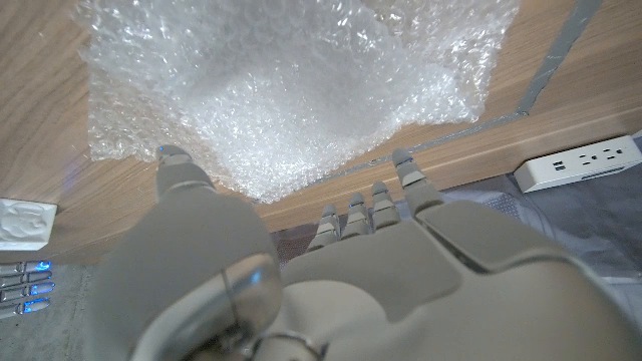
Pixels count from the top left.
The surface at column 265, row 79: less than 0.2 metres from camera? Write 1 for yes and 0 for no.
1
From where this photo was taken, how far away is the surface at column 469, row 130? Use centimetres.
About 29.2 centimetres.
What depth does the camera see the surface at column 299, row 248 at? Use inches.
About 24.8 inches.
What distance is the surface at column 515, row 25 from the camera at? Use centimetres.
About 16.3 centimetres.
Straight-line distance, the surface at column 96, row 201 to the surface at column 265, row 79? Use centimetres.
About 35.7 centimetres.
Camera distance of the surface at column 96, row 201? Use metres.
About 0.340 metres.
